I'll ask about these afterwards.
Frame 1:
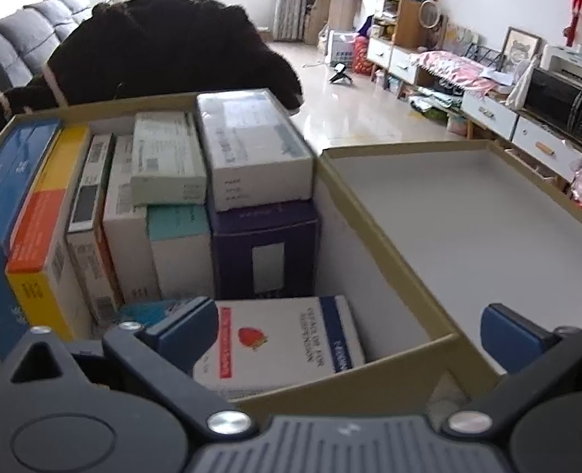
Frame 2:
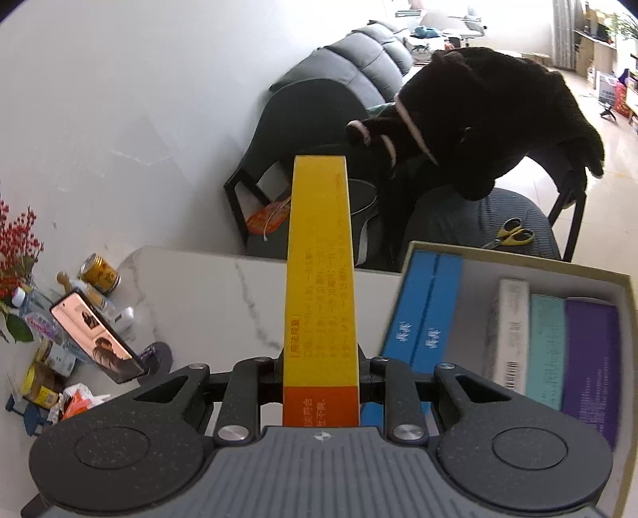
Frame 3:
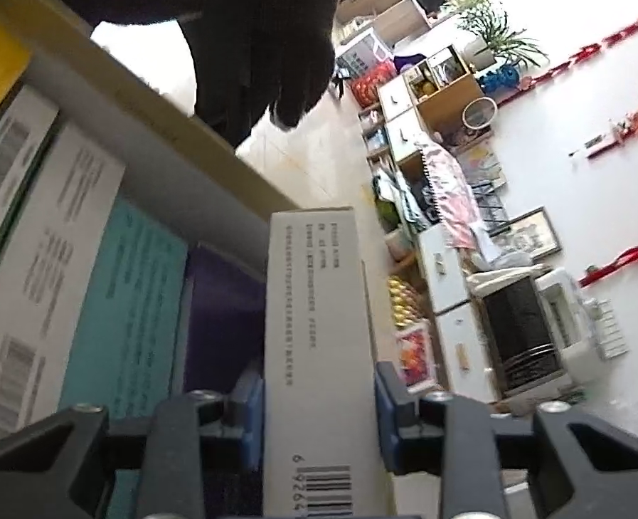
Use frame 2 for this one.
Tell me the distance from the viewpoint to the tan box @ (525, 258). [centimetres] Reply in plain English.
The estimated depth of the tan box @ (525, 258) from the camera is 22.9 cm.
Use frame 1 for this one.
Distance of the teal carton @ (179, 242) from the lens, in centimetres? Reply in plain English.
Seen from the camera, the teal carton @ (179, 242) lies at a depth of 24.3 cm.
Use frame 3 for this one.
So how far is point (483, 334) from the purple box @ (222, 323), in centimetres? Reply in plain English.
Point (483, 334) and the purple box @ (222, 323) are 195.2 cm apart.
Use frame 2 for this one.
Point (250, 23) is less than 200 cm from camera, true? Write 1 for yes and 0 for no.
1
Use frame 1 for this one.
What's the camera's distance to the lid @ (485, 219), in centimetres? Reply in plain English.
The range from the camera to the lid @ (485, 219) is 40.7 cm.
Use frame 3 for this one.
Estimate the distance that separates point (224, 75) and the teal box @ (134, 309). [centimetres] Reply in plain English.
Straight-line distance, point (224, 75) to the teal box @ (134, 309): 66.6 cm.
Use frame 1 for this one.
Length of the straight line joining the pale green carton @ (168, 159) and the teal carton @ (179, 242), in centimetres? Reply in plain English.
Between the pale green carton @ (168, 159) and the teal carton @ (179, 242), the distance is 6.2 cm.
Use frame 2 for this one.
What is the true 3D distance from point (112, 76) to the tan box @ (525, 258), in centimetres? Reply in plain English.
In the real scene, point (112, 76) and the tan box @ (525, 258) are separated by 89.8 cm, point to point.
